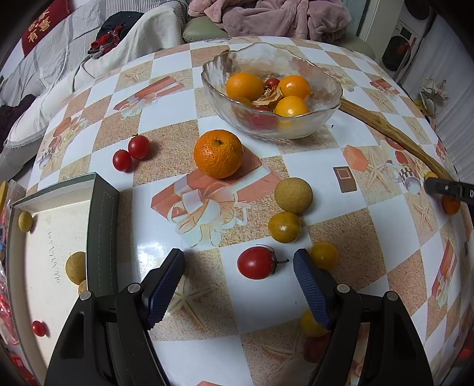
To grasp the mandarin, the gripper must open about 0.035 metres.
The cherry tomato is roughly 0.025 metres across.
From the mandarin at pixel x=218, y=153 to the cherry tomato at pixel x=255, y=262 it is 0.073 metres.
